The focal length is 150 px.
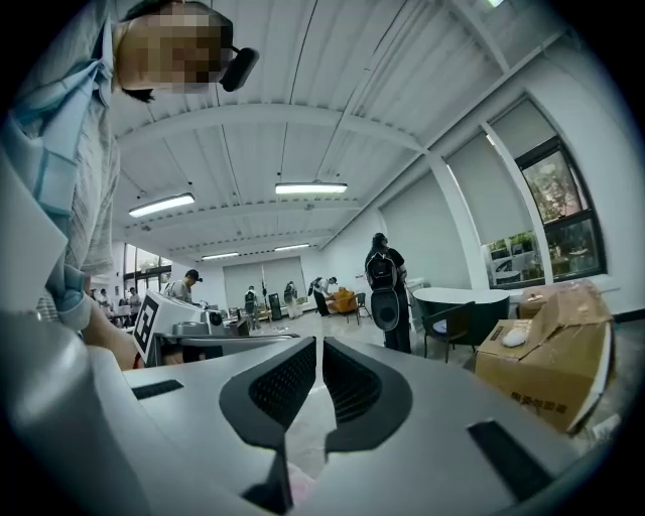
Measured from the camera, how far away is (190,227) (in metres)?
2.81

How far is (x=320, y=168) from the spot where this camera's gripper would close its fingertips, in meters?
2.30

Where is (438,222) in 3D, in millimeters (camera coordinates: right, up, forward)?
(1957, 660, 2066)

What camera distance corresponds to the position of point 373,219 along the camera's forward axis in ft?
11.23

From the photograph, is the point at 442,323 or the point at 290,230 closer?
the point at 442,323

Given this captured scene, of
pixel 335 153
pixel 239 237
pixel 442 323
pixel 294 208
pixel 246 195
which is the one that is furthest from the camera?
pixel 239 237

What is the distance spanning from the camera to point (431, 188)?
6.732ft

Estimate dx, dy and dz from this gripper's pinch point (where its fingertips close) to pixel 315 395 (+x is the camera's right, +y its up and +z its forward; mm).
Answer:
(-27, -1289, 1132)

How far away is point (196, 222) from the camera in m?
2.41

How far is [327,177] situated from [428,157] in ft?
5.73

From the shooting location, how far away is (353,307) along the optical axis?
4112 mm

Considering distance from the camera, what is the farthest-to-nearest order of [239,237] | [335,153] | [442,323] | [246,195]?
[239,237], [246,195], [335,153], [442,323]

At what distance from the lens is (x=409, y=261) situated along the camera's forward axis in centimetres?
275.8

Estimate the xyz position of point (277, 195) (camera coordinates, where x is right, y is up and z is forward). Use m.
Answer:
(-0.783, 1.267, 2.654)

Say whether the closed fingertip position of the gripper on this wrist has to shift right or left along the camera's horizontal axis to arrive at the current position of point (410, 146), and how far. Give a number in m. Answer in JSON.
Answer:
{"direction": "right", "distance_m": 1.321}

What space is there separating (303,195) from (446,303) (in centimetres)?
292.7

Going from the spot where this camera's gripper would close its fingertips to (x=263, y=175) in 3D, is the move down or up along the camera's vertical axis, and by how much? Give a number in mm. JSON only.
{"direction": "up", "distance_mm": 1393}

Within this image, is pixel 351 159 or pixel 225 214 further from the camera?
pixel 225 214

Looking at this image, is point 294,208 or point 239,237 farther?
point 239,237

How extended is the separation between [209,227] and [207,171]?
6.024 feet

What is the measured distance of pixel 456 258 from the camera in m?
1.87

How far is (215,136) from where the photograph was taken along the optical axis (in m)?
1.20

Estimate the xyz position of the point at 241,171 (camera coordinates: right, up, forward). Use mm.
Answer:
(-1132, 1318, 1869)

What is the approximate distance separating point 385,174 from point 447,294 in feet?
7.67

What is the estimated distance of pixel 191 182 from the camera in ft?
5.57

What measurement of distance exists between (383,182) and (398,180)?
0.969 feet

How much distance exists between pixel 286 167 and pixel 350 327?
3383 millimetres
